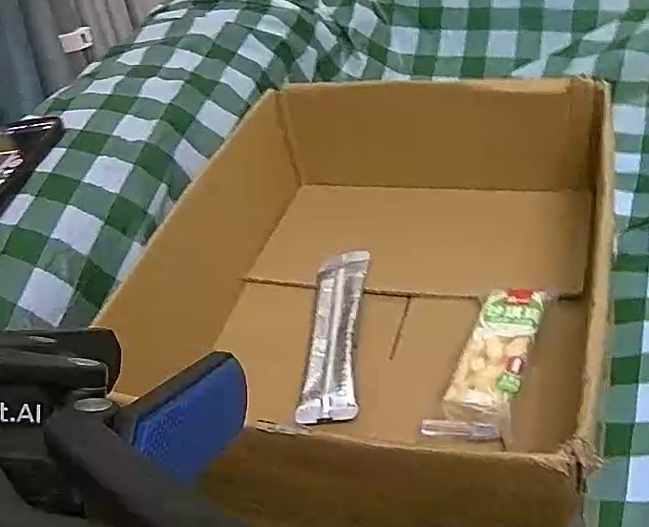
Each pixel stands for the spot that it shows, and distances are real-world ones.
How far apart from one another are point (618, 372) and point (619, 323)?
0.05 metres

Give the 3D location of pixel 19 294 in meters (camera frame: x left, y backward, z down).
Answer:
(0.200, -0.436, 0.023)

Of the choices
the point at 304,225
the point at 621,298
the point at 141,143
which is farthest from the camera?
the point at 304,225

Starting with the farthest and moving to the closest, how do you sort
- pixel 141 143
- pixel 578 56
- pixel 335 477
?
pixel 578 56 > pixel 141 143 > pixel 335 477

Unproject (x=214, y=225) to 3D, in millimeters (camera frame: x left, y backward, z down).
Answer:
(82, -525, -27)

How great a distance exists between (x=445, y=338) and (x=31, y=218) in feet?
0.98

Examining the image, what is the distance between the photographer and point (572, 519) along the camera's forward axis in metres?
0.29

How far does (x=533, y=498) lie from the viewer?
0.28 meters

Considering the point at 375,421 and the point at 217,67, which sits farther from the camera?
the point at 217,67

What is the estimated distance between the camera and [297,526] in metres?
0.37

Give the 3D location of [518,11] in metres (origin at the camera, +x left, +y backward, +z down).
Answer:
(-0.208, -0.730, -0.277)

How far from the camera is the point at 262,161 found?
587 mm

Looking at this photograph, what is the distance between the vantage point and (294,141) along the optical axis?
2.056 feet

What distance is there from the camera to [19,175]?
492 mm

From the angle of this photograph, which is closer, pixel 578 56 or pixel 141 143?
pixel 141 143

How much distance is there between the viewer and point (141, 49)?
652 mm

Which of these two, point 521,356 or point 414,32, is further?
point 414,32

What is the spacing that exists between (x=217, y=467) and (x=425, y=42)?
587 mm

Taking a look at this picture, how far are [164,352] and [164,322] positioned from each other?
0.78 inches

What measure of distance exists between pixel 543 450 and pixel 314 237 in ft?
0.90

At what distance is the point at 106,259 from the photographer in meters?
0.49

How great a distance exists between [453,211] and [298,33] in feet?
0.95

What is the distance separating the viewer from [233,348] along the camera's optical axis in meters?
0.51
